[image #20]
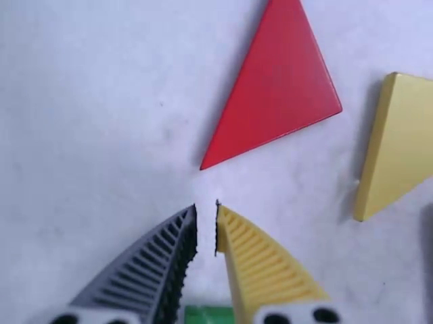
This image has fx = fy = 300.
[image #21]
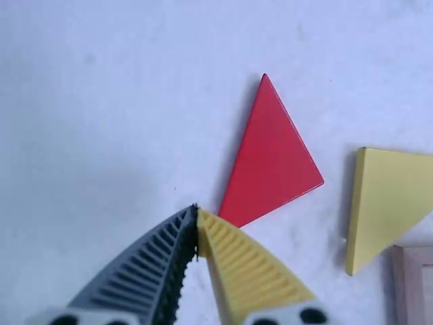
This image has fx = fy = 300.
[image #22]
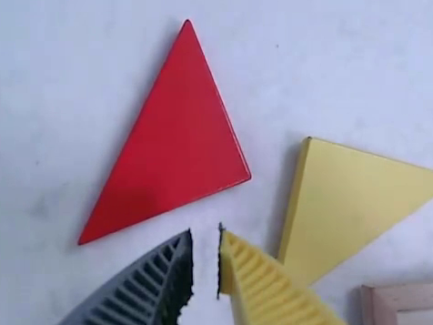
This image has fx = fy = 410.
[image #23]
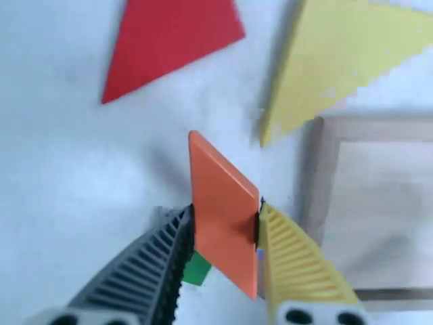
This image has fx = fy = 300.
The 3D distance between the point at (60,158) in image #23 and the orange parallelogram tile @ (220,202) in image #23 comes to 87 millimetres.
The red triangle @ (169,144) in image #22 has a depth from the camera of 151 millimetres.
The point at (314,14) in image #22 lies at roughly 176 millimetres from the camera.
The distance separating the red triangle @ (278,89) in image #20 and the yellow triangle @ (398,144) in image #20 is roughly 57 millimetres.
